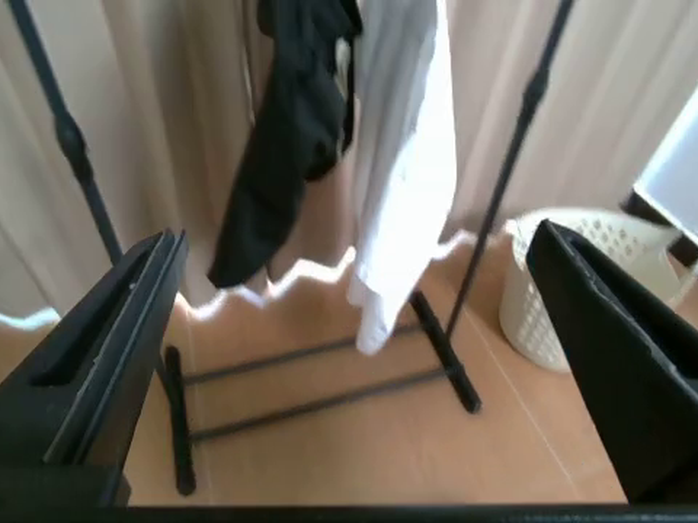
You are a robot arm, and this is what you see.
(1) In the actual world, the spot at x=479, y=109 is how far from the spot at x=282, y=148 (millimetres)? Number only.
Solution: 824
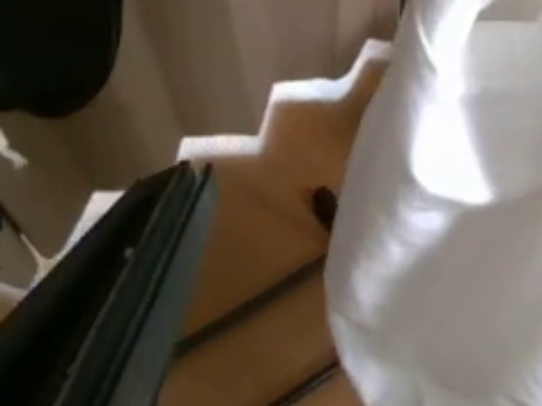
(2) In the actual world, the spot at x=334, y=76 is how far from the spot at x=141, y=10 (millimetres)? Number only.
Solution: 417
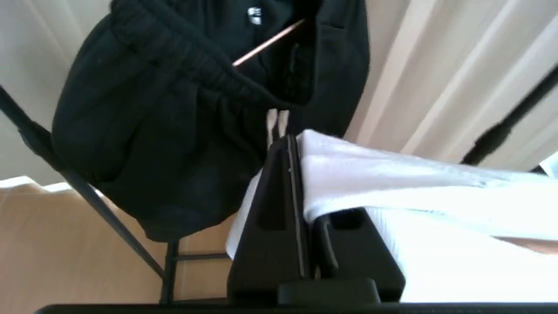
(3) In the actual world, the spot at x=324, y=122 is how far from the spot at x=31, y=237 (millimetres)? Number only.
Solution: 1343
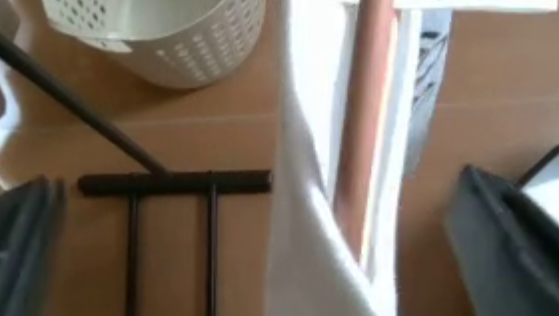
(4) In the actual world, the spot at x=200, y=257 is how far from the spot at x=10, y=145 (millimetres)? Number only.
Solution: 516
